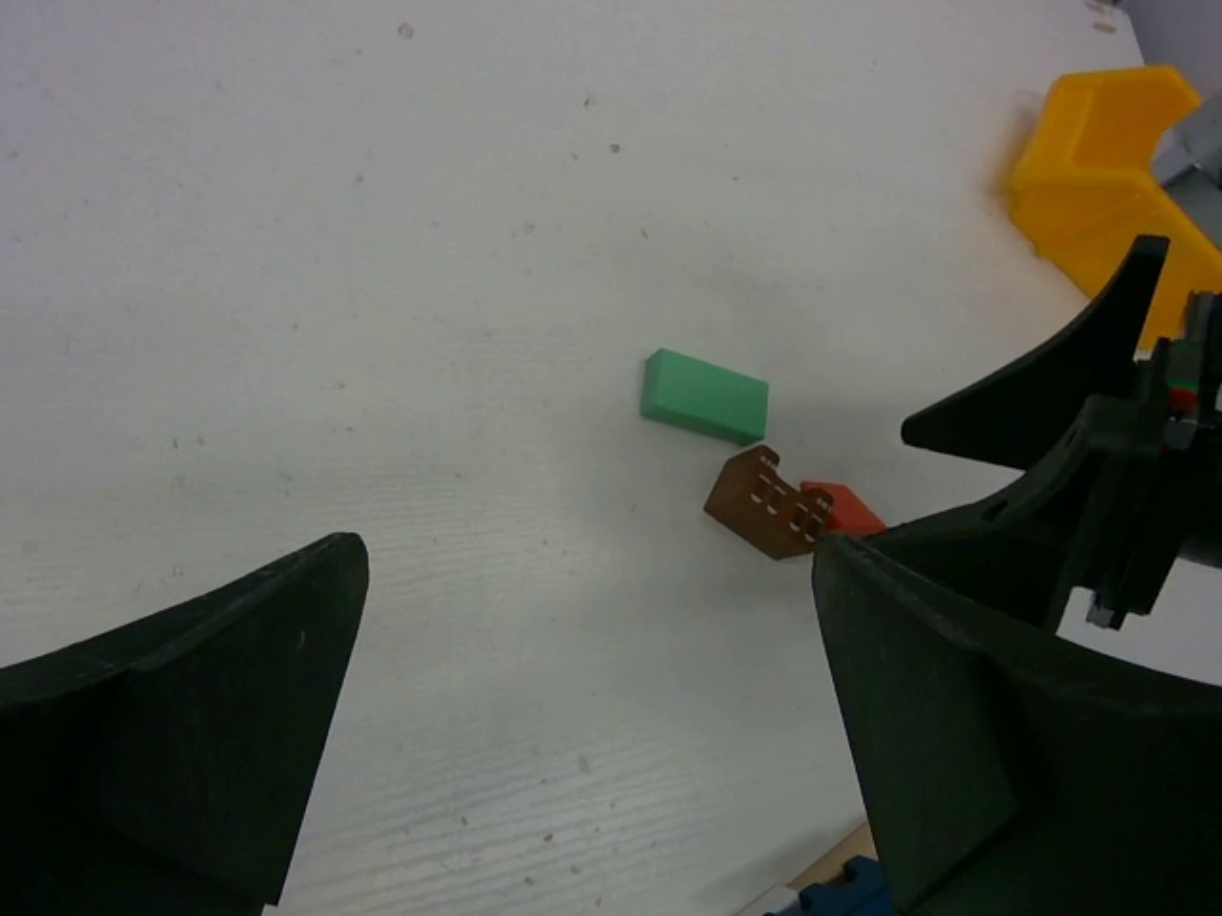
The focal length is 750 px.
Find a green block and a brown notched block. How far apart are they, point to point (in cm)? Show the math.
Green block: at (697, 395), depth ≈ 34.2 cm
Brown notched block: at (774, 516), depth ≈ 32.5 cm
Offset across the image ≈ 6.3 cm
Depth offset = 34.2 - 32.5 = 1.7 cm
Straight-line distance = √(offset across the image² + depth offset²) = √(6.3² + 1.7²) = 6.5 cm
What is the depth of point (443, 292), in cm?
31.6
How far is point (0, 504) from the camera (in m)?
0.233
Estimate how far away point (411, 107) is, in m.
0.330
